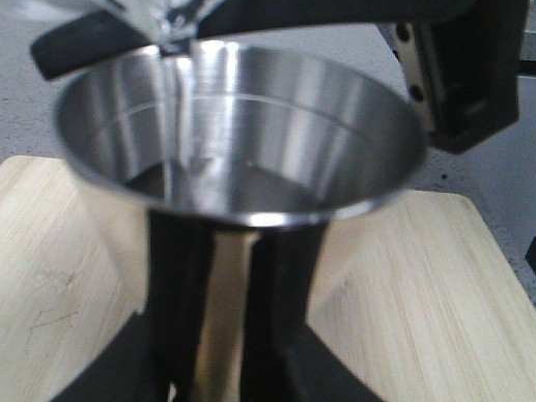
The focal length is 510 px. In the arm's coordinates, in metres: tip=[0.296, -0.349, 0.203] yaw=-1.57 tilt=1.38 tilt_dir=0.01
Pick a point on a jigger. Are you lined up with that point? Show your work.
Jigger: at (292, 145)
Spot straight below the gripper: (214, 319)
Error right in the image: about 0.012 m
Error up in the image: about -0.009 m, ignoring height (the point only appears above the landing spot because of the viewpoint)
Image right, in the arm's axes = (cos(yaw), sin(yaw)) = (cos(-1.57), sin(-1.57)) = (0.001, -1.000)
Image up, in the arm's axes = (-sin(yaw), cos(yaw)) = (1.000, 0.001)
Move = error right * image right + error up * image up = 0.012 * (0.001, -1.000) + (-0.009) * (1.000, 0.001) = (-0.009, -0.012) m
Target = tip + move = (0.296, -0.349) + (-0.009, -0.012) = (0.287, -0.361) m
Distance to move = sqrt((-0.009)^2 + (-0.012)^2) = 0.015 m
Lined up (within 0.02 m)? 0.015 < 0.02, so yes
